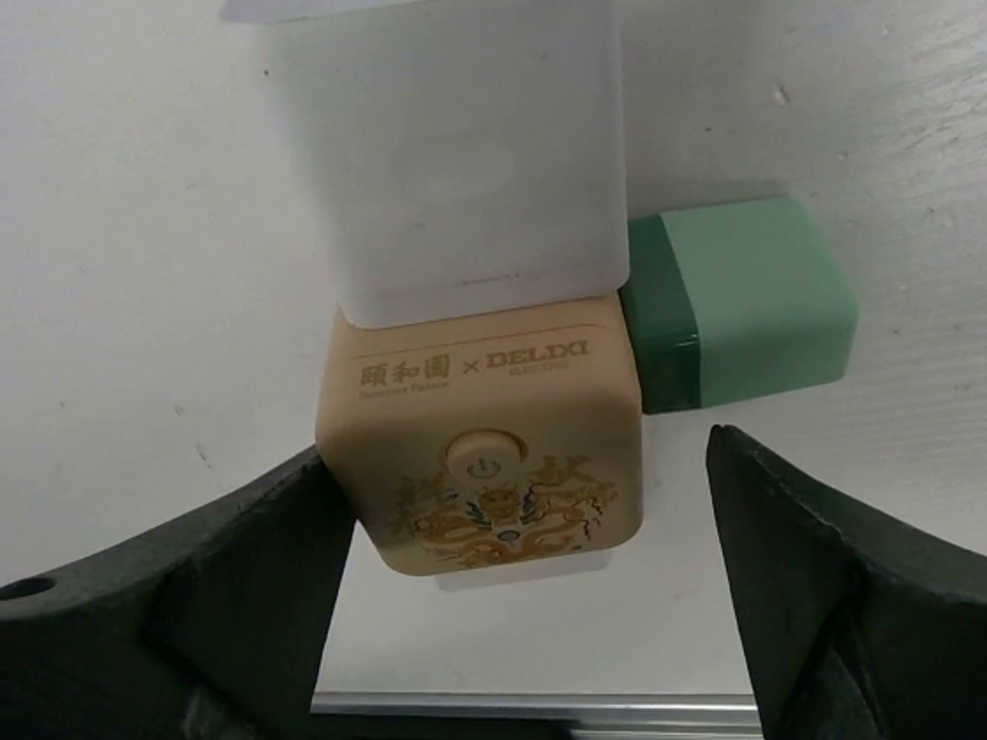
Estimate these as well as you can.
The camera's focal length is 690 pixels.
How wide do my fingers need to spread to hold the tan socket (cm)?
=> 5.4
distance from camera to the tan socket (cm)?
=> 11.5
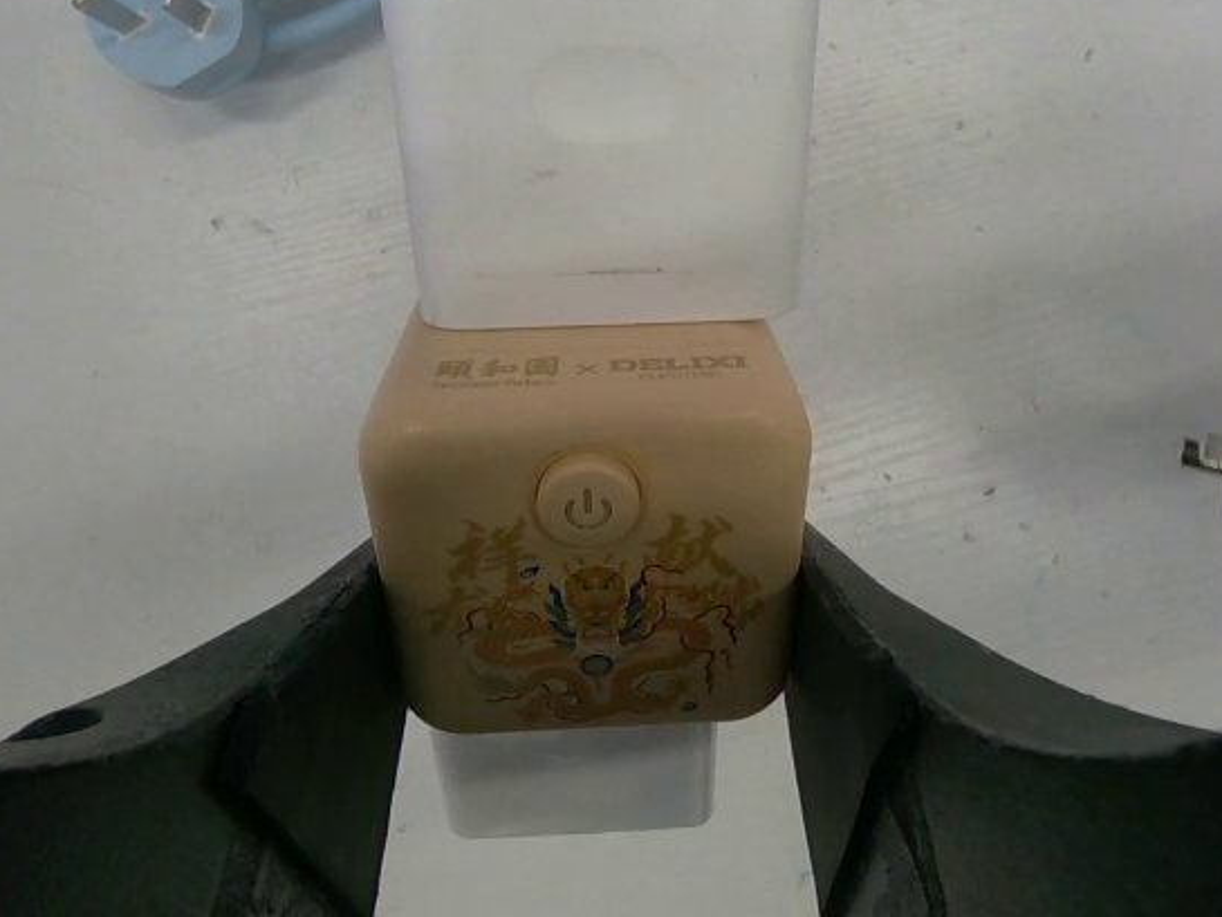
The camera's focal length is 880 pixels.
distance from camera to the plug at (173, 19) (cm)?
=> 20.0
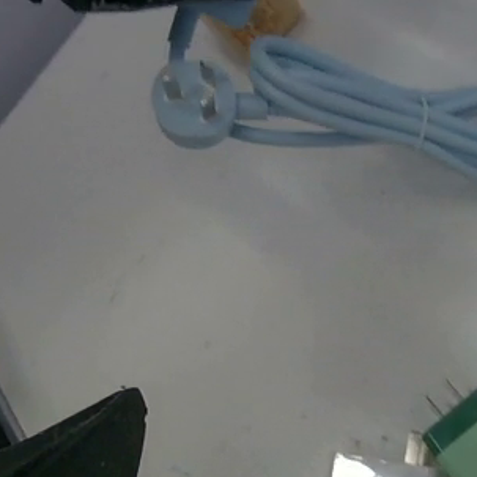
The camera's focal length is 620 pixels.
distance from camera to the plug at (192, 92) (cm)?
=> 27.3
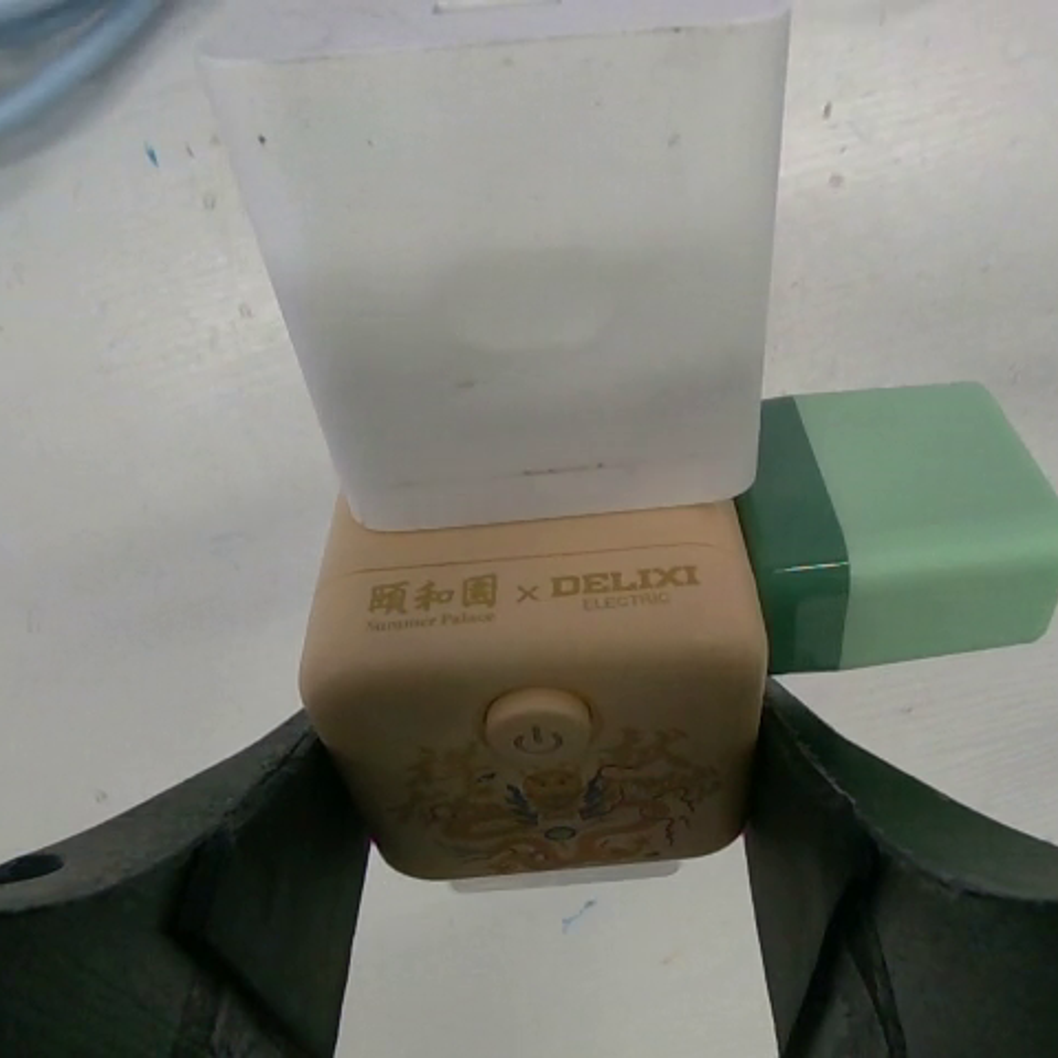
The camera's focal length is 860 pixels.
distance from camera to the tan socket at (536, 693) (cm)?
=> 10.1
